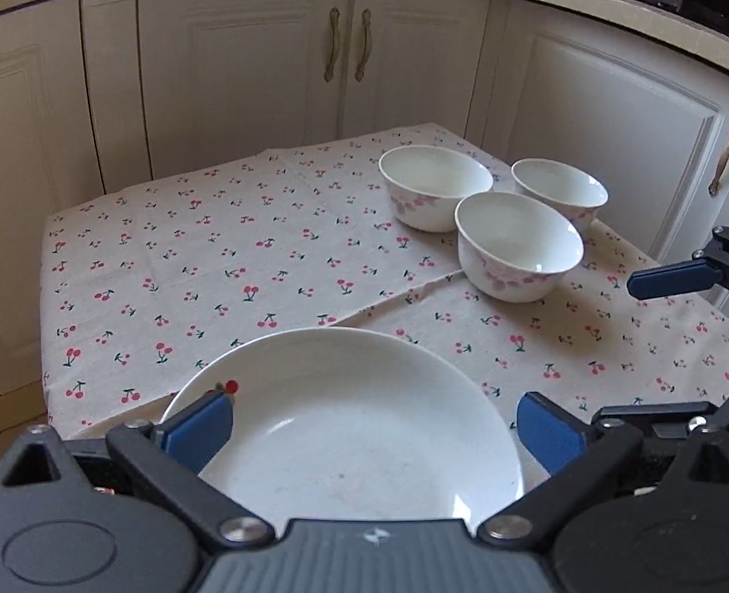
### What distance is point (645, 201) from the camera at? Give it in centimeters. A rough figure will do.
74

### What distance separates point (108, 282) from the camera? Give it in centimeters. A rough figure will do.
34

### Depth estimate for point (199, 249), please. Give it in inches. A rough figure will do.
15

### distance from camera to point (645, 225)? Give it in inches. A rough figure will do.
30

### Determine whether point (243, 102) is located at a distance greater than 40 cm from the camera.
yes

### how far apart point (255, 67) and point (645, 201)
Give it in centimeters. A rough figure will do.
76

